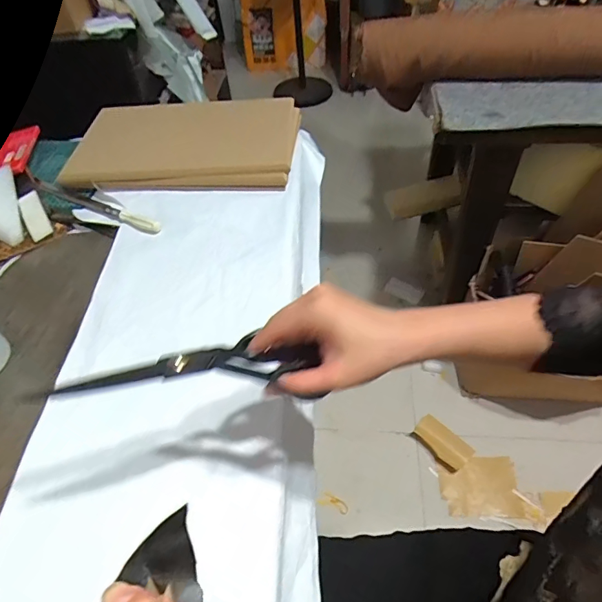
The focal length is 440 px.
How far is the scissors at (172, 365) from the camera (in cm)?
35.4
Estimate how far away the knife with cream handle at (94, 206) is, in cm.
73.7
